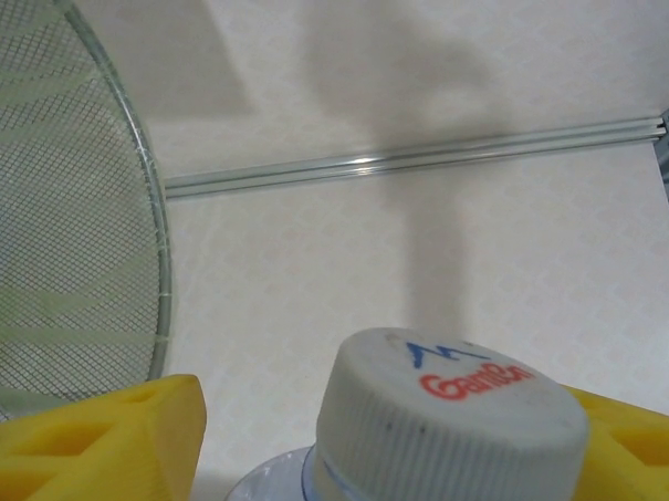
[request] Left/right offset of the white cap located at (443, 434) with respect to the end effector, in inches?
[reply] I need to move sideways to line up with the white cap located at (443, 434), and the move is 0.5 inches to the right.
